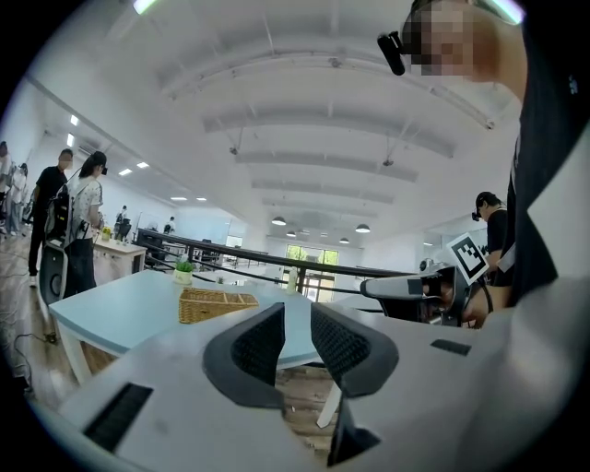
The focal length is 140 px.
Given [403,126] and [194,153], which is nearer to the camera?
[403,126]

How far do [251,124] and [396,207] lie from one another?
508.0cm

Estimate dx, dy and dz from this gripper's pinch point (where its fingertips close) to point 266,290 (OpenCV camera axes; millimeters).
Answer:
(-232, 363, 887)

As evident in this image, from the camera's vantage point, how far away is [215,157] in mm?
2986

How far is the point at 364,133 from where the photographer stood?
7.317 feet

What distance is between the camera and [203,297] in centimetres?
48.2

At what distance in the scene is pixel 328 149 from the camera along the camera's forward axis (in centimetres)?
299.4

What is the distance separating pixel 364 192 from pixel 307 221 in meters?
2.725

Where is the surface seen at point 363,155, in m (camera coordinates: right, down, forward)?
(1.589, -1.909, 2.873)

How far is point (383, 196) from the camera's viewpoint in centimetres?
421.3

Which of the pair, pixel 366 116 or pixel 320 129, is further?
pixel 320 129

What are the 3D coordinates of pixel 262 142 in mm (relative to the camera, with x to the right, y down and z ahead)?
(-837, -2269, 2987)

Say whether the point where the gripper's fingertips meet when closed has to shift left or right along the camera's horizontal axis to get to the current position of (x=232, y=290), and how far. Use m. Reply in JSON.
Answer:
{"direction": "left", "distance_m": 0.423}

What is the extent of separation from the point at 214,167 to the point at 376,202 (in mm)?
5061

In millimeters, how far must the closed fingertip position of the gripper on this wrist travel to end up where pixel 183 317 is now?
513

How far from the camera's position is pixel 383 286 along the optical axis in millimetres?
159

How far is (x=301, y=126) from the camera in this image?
2.289 metres

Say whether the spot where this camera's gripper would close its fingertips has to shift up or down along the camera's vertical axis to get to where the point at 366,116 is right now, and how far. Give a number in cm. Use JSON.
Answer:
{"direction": "up", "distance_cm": 215.4}

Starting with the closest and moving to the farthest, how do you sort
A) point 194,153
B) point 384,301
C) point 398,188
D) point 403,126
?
point 384,301, point 403,126, point 194,153, point 398,188

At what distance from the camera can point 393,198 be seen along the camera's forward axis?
13.943 feet

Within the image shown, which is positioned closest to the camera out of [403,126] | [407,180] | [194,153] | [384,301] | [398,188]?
[384,301]

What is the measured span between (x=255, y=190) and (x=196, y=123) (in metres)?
3.132

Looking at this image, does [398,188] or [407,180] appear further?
[398,188]

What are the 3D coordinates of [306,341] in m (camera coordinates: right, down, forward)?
(0.035, 0.375, 0.424)

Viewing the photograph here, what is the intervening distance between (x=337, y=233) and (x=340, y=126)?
4703 mm

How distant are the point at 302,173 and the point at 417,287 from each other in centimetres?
427.3

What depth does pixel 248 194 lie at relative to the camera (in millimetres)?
4940
